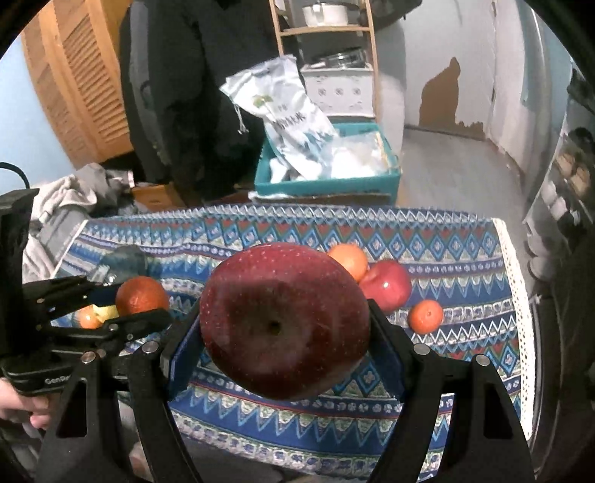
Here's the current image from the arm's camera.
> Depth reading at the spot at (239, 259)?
84 millimeters
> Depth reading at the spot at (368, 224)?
377 millimeters
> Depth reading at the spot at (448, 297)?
289 millimeters
